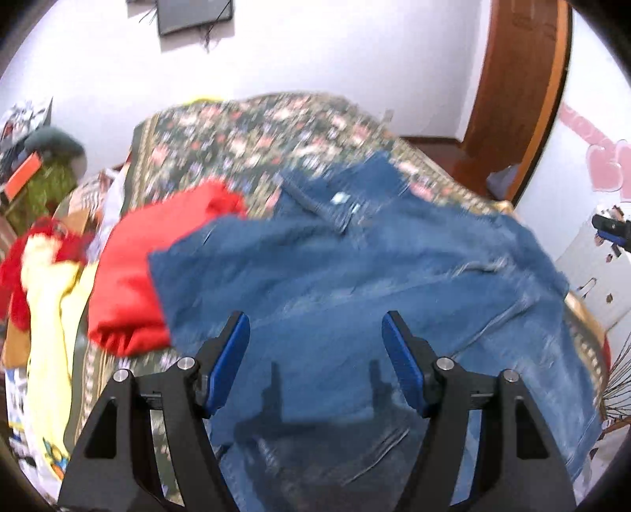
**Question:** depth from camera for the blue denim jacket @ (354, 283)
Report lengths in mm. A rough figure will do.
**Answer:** 239 millimetres

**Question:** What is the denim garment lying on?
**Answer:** A floral-patterned cover

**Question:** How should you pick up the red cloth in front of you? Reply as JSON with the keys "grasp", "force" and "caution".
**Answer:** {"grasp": "pinch a raised fold of the red cloth", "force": "gentle but firm", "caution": "avoid catching the denim next to it"}

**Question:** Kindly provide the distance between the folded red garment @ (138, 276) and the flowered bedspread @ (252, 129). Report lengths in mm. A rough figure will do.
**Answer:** 450 millimetres

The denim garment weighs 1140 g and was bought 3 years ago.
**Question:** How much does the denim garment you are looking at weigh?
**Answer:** The denim garment weighs 1140 g.

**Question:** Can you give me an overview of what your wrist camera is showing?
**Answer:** My two-fingered gripper, with blue pads on its black fingers, is over a blue denim garment spread on a floral-patterned cover. A red garment lies beside the denim, and yellow cloth and other items are piled at the left. Behind are a pale wall, a brown door and pink heart shapes on the right.

